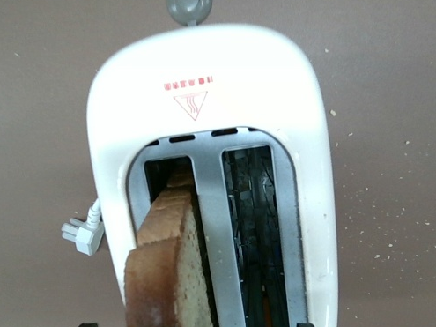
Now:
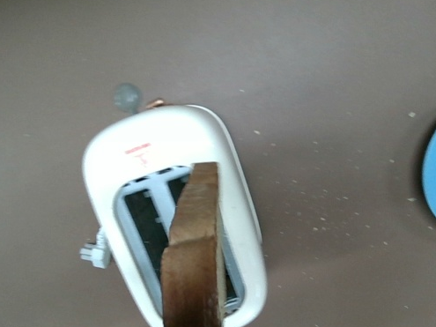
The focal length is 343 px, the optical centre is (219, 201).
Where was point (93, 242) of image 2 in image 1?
[83, 219]
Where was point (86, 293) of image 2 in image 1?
[61, 283]
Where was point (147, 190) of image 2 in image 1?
[186, 160]
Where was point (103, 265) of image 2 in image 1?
[89, 251]
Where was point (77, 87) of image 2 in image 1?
[98, 1]
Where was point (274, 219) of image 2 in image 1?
hidden
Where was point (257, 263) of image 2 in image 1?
[334, 308]
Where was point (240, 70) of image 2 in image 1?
[330, 22]
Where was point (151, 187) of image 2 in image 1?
[195, 155]
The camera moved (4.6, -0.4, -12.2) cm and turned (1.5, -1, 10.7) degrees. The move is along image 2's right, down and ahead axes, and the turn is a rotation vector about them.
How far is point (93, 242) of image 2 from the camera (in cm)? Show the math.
Same point in image 1: (83, 219)
Lens distortion: small
Without the rotation = (83, 219) rotated by (-1.5, 1, -10.7) degrees = (96, 252)
Parallax in y = 252 - 242 = 10 px
Pixels from centre = 252 - 201 = 51 px
Depth = (focal length · move down - pixels from centre · move ahead) / parallax = (343 · (-0.4) - 51 · (-12.2)) / 10 = (-137.2 - (-622.2)) / 10 = 485 / 10 = 48.5 cm
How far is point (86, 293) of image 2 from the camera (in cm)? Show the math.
Same point in image 1: (61, 283)
Lens distortion: small
Without the rotation = (61, 283) rotated by (-1.5, 1, -10.7) degrees = (86, 319)
Parallax in y = 319 - 293 = 26 px
Pixels from centre = 319 - 201 = 118 px
Depth = (focal length · move down - pixels from centre · move ahead) / parallax = (343 · (-0.4) - 118 · (-12.2)) / 26 = (-137.2 - (-1439.6)) / 26 = 1302.4 / 26 = 50.1 cm
